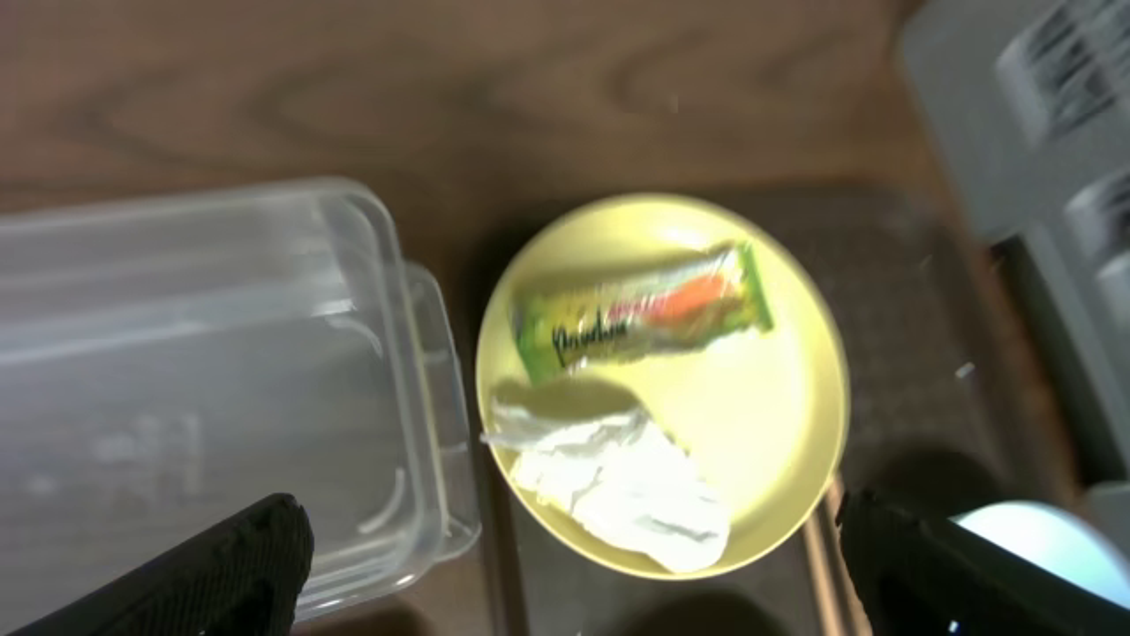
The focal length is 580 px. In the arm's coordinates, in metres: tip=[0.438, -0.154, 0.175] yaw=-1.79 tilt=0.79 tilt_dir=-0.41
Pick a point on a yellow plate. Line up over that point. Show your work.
Yellow plate: at (747, 398)
Where the gripper would land: (494, 512)
Gap right in the picture ~ 0.127 m
Gap up in the picture ~ 0.056 m
Picture right, in the arm's axes = (cos(yaw), sin(yaw)) = (cos(-1.79), sin(-1.79)) = (-0.217, -0.976)
Picture up, in the arm's axes = (-sin(yaw), cos(yaw)) = (0.976, -0.217)
Move = gap right * picture right + gap up * picture up = 0.127 * (-0.217, -0.976) + 0.056 * (0.976, -0.217) = (0.027, -0.136) m
Target = tip + move = (0.438, -0.154) + (0.027, -0.136) = (0.465, -0.290) m
Distance to move = sqrt(0.027**2 + (-0.136)**2) = 0.139 m
Already lined up (within 0.02 m)? 0.139 >= 0.02, so no
